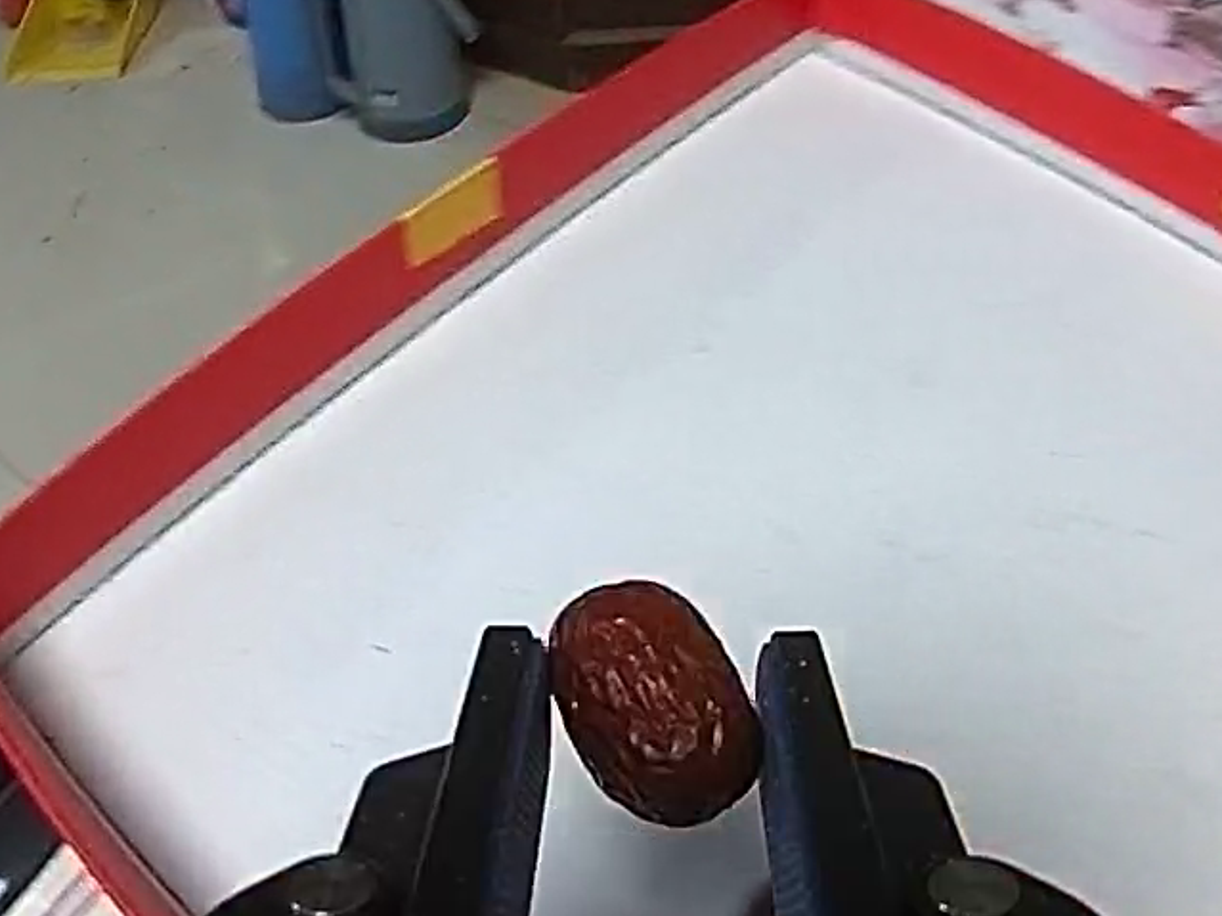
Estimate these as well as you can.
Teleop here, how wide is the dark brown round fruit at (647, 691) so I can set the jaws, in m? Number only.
0.019
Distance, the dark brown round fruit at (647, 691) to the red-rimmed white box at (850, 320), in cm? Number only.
14.1
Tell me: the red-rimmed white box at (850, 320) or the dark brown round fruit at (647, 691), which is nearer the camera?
dark brown round fruit
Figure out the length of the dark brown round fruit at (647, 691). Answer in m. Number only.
0.028
